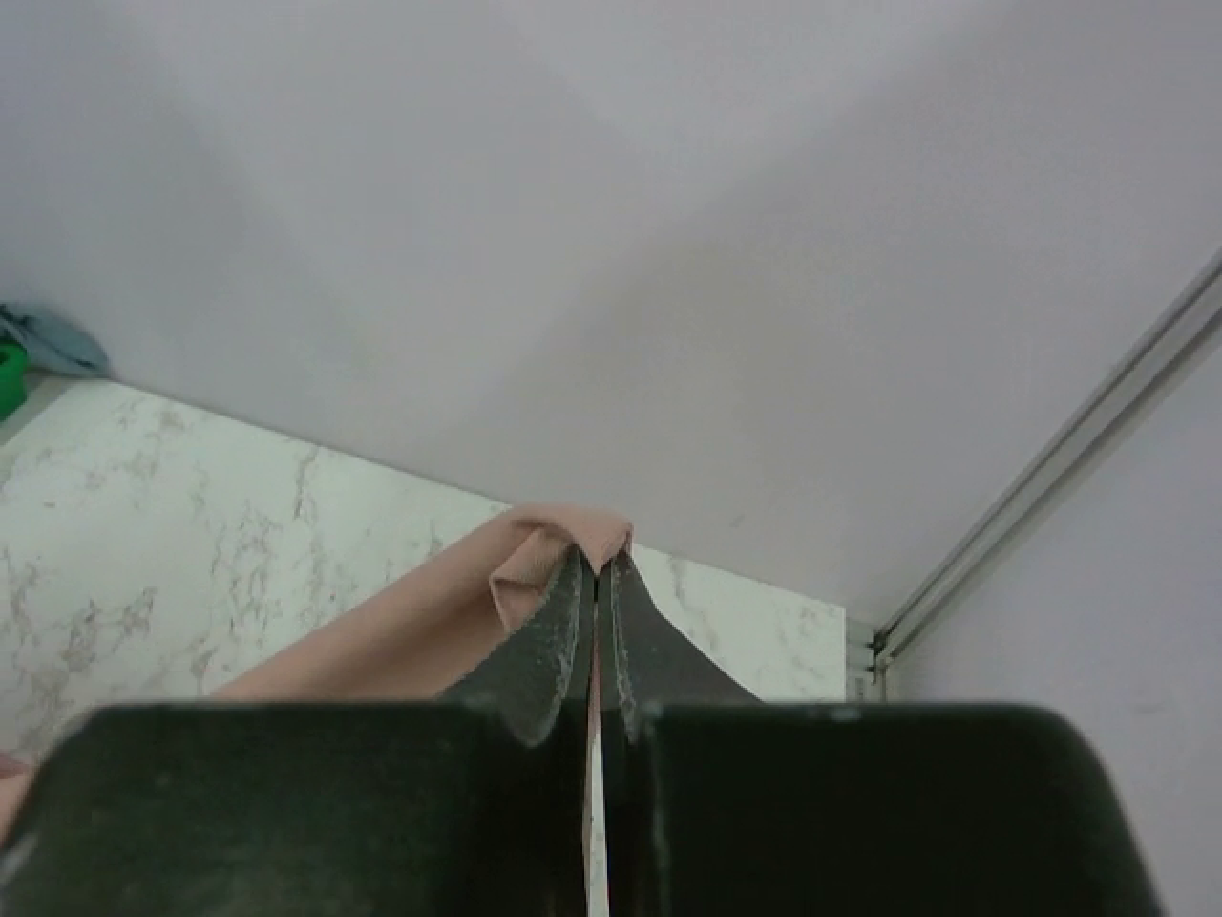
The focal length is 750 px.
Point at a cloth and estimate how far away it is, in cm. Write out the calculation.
Location: (58, 344)
Endpoints: (40, 367), (64, 319)
Apparent size = √((64 − 40)² + (367 − 319)²) = 54 px
Actual size ≈ 5.8 cm
Depth = focal length × actual size ÷ apparent size = 750 × 5.8 ÷ 54 = 80.6 cm
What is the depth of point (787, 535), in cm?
77.5
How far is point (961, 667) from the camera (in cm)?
68.3
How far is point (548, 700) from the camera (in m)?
0.08
